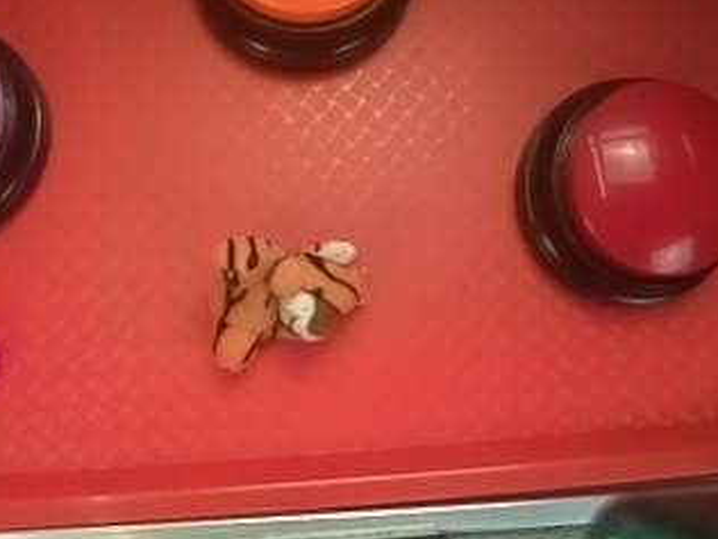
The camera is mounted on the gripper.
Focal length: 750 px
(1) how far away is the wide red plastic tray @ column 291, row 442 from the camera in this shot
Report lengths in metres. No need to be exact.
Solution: That's 0.28 meters.
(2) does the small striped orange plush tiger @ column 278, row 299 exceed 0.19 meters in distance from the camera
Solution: Yes
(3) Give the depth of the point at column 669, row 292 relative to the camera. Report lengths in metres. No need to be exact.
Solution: Depth: 0.28 meters.
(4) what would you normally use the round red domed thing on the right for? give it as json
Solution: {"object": "red domed push button", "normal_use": "pressing it to trigger something, like a sound or a signal"}
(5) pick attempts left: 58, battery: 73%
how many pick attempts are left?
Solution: there are 58 pick attempts left.
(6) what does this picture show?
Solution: a small orange tiger toy with dark stripes lying on a red tray, with some round domed buttons around it.
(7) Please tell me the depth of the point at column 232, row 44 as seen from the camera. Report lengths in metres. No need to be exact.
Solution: 0.29 meters or so.
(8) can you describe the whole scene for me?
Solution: the view looks down on a shiny red surface with a woven-looking texture and a raised edge along the bottom. a little striped tiger toy lies near the middle, with a red domed button on the right, an orange one at the top and part of another dark-rimmed one at the left edge. past the bottom edge there's a pale strip and a blurry dark greenish shape in the corner.
